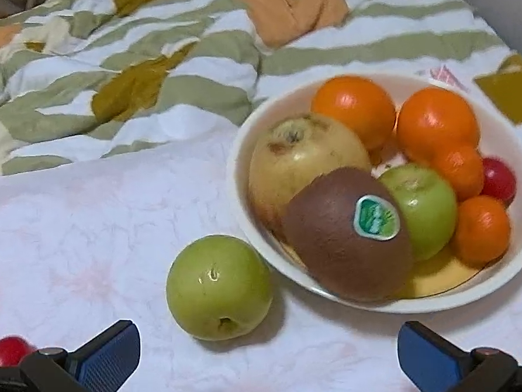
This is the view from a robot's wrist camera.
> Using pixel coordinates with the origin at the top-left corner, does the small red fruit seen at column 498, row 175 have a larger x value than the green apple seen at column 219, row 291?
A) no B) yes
B
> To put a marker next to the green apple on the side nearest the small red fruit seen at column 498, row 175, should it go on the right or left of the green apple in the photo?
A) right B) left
A
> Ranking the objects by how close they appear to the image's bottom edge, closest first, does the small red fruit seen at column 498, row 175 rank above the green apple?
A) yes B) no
B
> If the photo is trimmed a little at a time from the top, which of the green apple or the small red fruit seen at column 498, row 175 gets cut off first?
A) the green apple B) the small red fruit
B
